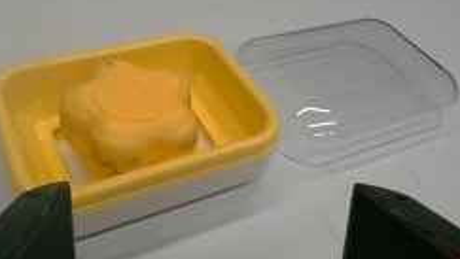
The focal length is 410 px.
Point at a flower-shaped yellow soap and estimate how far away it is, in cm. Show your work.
Position in the image: (127, 116)
Opposite edges: (64, 131), (190, 95)
Size in pixels = √((190 - 64)² + (131 - 95)²) = 131 px
Physical size ≈ 6.1 cm
Depth = focal length × physical size / size in pixels = 410 × 6.1 / 131 = 19.1 cm
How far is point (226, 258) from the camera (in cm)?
19.4
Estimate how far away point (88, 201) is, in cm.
16.6
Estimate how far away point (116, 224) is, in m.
0.187
